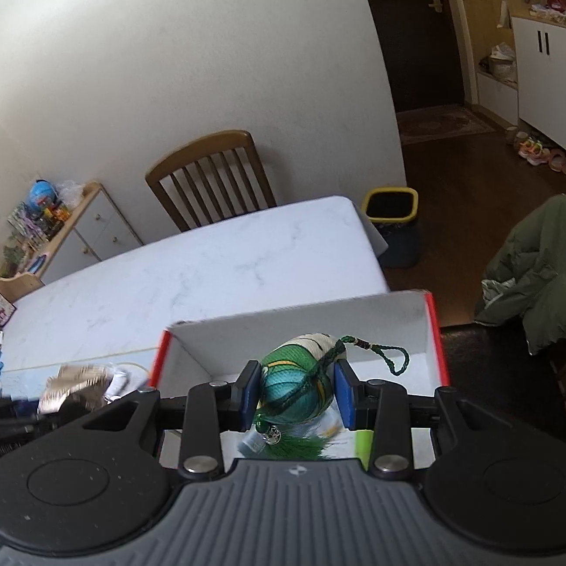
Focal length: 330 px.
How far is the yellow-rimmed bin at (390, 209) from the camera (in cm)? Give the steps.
Real size ≈ 35.6 cm
Edges: (389, 186), (393, 267)
Apparent size = √((393 - 389)² + (267 - 186)²) = 81 px
Depth = focal length · real size / apparent size = 330 · 35.6 / 81 = 145.0 cm
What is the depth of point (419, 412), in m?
0.085
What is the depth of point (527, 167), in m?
1.617
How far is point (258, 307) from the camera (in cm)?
47.4
